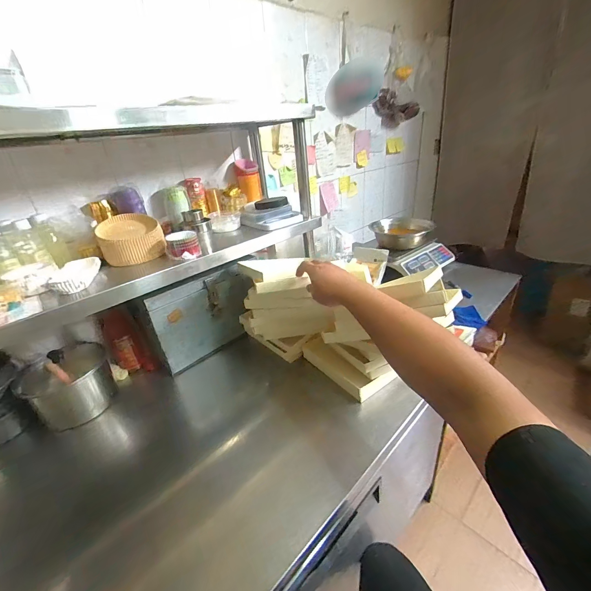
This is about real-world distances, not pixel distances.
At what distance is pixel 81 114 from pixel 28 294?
47.4 centimetres

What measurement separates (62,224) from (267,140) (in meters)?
0.72

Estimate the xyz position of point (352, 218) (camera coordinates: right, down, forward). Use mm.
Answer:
(303, -412, 1590)

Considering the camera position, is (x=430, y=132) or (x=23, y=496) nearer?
(x=23, y=496)

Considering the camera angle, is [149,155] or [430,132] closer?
[149,155]

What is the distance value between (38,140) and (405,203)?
180.7 centimetres

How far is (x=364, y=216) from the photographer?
166.5 cm

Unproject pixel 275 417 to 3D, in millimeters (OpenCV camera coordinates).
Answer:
(-49, 297, 722)

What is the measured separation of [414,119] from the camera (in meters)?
1.69

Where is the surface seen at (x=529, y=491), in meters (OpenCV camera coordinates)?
(0.220, 0.184, 0.281)

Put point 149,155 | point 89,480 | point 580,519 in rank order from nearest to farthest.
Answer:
point 580,519, point 89,480, point 149,155

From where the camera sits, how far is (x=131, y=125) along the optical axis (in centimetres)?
84.3

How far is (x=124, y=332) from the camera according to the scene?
33.26 inches

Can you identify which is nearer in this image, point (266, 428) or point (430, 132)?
point (266, 428)

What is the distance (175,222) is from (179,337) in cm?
35.9

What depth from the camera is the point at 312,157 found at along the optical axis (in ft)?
4.26

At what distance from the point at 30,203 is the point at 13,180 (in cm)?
5.5

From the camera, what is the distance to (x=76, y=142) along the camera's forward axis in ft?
2.44

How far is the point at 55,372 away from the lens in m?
0.76

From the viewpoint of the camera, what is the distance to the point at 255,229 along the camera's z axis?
94.5 centimetres

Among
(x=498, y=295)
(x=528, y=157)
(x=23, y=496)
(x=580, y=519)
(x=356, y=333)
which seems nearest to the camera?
(x=580, y=519)

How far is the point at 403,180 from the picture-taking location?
184.9cm

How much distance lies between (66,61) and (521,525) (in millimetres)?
1181
